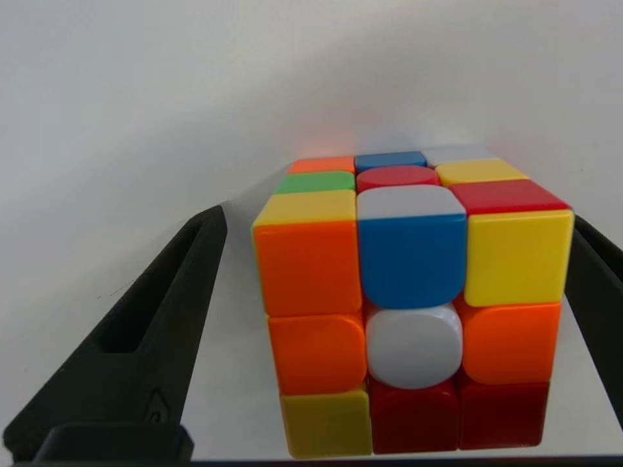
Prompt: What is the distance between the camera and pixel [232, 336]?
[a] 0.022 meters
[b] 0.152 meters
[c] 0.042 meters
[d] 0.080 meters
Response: b

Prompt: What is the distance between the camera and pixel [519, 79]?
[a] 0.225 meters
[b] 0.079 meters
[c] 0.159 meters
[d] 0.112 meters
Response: d

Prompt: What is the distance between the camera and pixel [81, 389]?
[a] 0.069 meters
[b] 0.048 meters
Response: a

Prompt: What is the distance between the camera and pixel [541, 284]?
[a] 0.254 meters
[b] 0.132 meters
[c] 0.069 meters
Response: c

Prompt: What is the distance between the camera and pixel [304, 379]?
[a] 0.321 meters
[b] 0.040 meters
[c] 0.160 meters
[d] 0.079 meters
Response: d

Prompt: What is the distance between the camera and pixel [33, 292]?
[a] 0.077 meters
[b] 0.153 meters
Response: b

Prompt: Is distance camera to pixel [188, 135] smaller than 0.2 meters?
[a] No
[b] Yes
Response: b

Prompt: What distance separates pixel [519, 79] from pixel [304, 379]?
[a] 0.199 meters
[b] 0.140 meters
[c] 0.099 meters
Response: c

